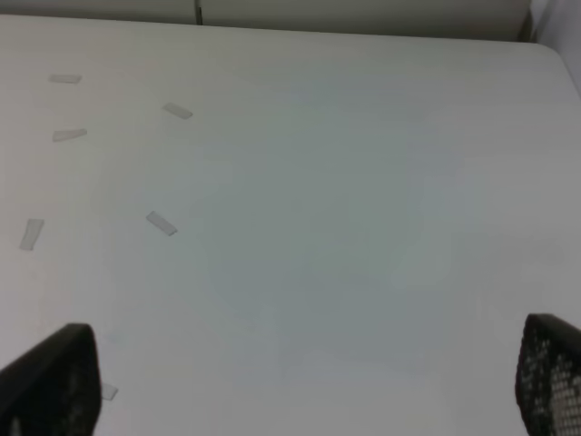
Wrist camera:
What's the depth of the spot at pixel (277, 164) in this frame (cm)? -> 51.2cm
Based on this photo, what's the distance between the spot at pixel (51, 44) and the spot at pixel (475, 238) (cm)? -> 51.7cm
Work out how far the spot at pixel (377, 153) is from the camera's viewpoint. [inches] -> 20.6in
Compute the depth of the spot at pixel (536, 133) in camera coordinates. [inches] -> 21.4in
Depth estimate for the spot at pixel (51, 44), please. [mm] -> 641mm
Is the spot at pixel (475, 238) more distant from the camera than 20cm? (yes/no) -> Yes
